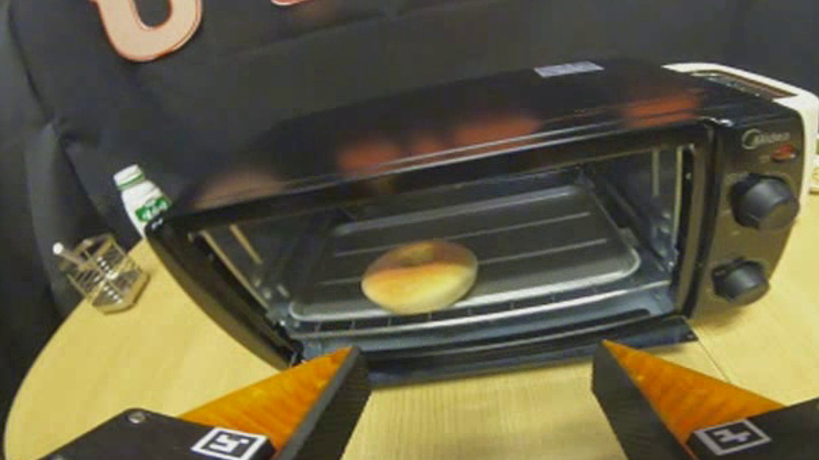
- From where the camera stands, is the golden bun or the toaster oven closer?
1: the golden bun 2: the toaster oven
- 2: the toaster oven
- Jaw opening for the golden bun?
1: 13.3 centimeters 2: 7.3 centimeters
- 2: 7.3 centimeters
